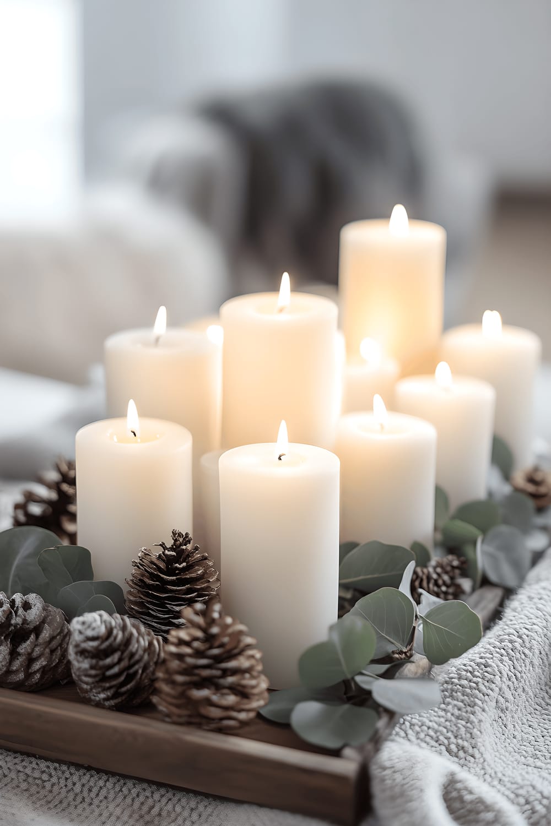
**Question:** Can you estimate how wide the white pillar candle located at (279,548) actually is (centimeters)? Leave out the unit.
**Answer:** 7.1

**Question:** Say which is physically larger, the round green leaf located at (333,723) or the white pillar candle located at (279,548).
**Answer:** white pillar candle

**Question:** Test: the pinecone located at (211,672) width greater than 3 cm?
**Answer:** yes

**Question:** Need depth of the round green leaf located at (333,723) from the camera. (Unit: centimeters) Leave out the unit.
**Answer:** 77.4

